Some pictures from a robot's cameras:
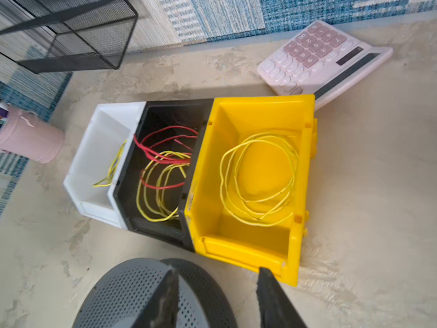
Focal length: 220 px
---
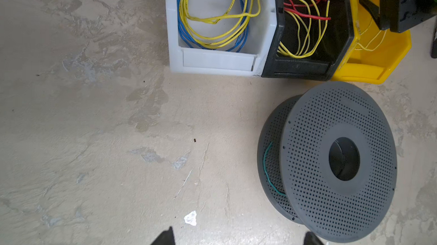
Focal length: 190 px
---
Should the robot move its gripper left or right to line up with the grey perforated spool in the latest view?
right
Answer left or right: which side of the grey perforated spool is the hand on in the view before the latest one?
right
